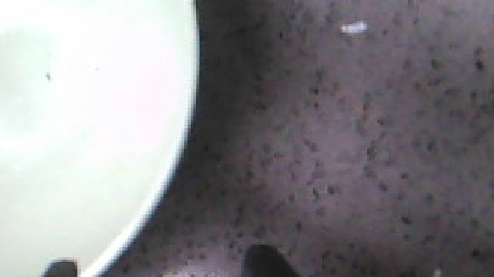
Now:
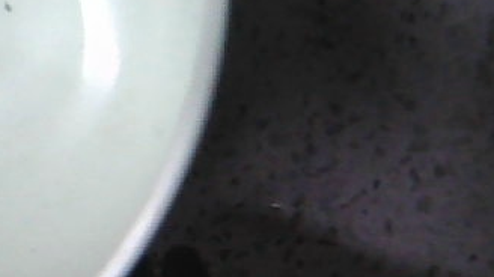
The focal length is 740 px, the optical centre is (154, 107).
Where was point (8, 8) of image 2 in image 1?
[48, 77]
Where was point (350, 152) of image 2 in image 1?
[275, 178]
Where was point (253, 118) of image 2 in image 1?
[213, 154]
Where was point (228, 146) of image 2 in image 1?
[195, 173]
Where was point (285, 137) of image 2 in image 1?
[233, 168]
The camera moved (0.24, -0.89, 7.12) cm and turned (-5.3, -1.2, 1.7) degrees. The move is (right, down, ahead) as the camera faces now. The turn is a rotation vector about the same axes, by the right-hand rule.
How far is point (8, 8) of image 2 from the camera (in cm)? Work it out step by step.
In image 1: (48, 77)
Lens distortion: small
Corrected for the turn = (48, 77) rotated by (5.3, 1.2, -1.7) degrees = (61, 11)
Disparity in x = 61 - 8 = 53 px
Pixels from centre = 61 - 154 = -93 px
Depth = (focal length × move right - pixels from centre × move ahead) / disparity = (740 × 0.24 - (-93) × 7.12) / 53 = (177.6 - (-662.16)) / 53 = 839.76 / 53 = 15.8 cm
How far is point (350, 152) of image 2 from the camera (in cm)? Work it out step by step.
In image 1: (275, 178)
Lens distortion: small
Corrected for the turn = (275, 178) rotated by (5.3, 1.2, -1.7) degrees = (291, 106)
Disparity in x = 291 - 350 = -59 px
Pixels from centre = 291 - 154 = 137 px
Depth = (focal length × move right - pixels from centre × move ahead) / disparity = (740 × 0.24 - 137 × 7.12) / (-59) = (177.6 - 975.44) / (-59) = -797.84 / (-59) = 13.5 cm
